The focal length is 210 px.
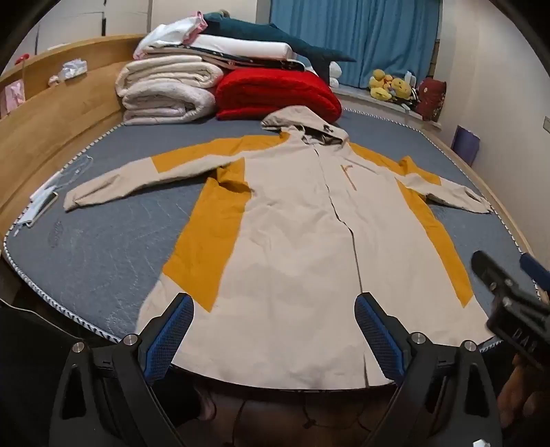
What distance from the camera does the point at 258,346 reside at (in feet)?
0.750

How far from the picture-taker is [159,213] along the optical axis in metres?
0.407

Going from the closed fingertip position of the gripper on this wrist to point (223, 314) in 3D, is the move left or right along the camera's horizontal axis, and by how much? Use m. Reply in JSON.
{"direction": "left", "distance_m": 0.065}

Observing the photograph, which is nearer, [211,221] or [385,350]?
[385,350]

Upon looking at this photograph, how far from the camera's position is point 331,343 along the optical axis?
0.231m

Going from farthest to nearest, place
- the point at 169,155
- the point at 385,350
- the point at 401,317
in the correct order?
the point at 169,155 > the point at 401,317 > the point at 385,350

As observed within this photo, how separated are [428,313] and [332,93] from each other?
957 millimetres

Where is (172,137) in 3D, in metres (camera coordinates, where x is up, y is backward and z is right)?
(0.384, -0.710, -0.406)

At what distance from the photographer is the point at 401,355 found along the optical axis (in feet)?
0.200

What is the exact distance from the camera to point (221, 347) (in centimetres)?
22.4

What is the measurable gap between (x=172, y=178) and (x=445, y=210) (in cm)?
80.1

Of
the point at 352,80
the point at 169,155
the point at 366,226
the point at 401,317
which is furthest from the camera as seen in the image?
the point at 352,80

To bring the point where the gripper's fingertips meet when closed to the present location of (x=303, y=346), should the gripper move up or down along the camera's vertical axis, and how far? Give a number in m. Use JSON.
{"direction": "down", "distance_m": 0.103}

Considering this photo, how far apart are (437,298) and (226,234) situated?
40.1 centimetres

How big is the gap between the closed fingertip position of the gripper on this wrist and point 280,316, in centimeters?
14.5

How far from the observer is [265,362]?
8.47 inches

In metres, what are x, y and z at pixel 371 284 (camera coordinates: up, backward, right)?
(-0.078, -0.293, 0.150)

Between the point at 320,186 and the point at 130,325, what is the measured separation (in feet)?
1.582

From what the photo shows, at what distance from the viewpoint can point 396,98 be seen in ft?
3.750

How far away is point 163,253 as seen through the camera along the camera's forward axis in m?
0.336

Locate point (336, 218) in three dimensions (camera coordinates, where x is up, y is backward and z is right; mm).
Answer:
(29, -401, 122)

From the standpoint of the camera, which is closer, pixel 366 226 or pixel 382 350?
pixel 382 350

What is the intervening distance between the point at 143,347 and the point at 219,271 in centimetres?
24.5

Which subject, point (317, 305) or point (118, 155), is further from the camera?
point (118, 155)

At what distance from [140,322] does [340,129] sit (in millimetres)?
767

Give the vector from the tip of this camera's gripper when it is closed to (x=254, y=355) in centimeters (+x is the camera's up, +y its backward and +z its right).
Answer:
(-11.0, -9.1, -2.3)

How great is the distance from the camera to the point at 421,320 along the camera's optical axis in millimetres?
254
